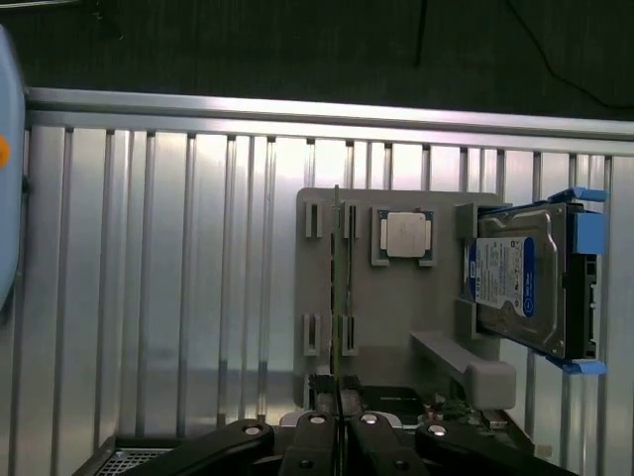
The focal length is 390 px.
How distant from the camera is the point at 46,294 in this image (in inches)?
14.84

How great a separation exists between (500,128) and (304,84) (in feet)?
3.134

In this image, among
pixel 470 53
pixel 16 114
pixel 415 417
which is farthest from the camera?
pixel 470 53

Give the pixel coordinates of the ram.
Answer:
(337,297)

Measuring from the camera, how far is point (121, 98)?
38.4cm

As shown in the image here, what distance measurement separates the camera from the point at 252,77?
123.8 cm

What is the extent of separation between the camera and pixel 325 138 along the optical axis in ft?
1.308

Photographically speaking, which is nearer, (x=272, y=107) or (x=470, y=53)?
(x=272, y=107)

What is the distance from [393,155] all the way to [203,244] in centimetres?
21.3

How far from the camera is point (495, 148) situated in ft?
1.340

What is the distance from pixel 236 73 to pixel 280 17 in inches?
9.50

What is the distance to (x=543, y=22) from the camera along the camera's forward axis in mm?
1330

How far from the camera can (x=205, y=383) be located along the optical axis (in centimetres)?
38.5

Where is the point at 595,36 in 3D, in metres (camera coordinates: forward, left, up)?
(1.343, -0.973, 0.718)

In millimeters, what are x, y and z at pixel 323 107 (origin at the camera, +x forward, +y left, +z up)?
(397, -7, 137)

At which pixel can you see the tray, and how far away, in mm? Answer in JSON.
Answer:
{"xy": [387, 307], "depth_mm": 388}

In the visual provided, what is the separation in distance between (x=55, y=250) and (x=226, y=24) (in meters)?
1.121

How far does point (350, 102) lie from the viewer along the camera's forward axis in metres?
1.260
